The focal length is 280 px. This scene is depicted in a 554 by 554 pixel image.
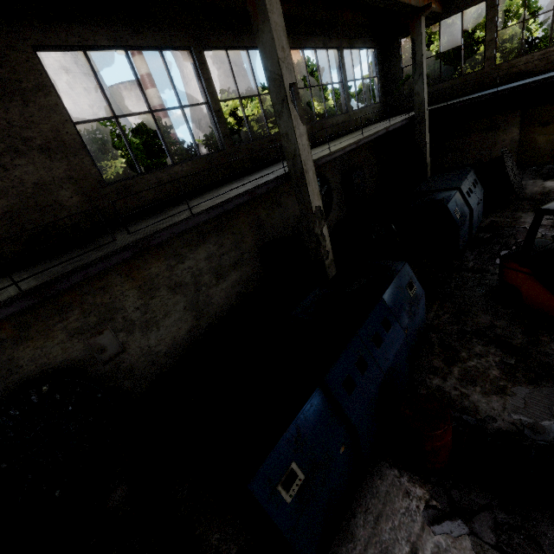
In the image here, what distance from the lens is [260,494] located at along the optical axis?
302 cm

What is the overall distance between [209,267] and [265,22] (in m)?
5.93

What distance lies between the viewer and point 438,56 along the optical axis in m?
16.3

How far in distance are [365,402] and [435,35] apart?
30960mm

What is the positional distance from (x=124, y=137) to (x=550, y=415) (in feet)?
32.1

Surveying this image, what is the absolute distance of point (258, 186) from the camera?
6.36 meters

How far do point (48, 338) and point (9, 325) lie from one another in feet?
2.19

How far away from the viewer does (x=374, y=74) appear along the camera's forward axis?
15.6 m

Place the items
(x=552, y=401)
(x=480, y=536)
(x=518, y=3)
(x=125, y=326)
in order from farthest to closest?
(x=518, y=3) > (x=125, y=326) > (x=552, y=401) > (x=480, y=536)

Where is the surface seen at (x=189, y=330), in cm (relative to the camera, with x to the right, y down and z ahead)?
(-261, 158, 823)

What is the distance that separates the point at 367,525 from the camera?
12.4 feet

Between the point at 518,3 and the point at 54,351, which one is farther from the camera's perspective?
the point at 518,3

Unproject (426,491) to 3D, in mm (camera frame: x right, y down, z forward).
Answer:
(2107, 3023, 3908)

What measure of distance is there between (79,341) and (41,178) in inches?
137

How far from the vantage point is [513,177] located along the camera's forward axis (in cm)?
1061

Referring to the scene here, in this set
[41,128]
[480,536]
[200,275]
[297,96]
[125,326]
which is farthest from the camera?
[297,96]

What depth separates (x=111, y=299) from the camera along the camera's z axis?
21.7ft

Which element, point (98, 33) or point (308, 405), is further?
point (98, 33)

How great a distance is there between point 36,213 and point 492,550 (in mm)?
8822

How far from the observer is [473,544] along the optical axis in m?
3.33

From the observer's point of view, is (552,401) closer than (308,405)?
No

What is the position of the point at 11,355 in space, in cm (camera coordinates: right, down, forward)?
(-517, 153, 540)

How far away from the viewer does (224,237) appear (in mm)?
8844
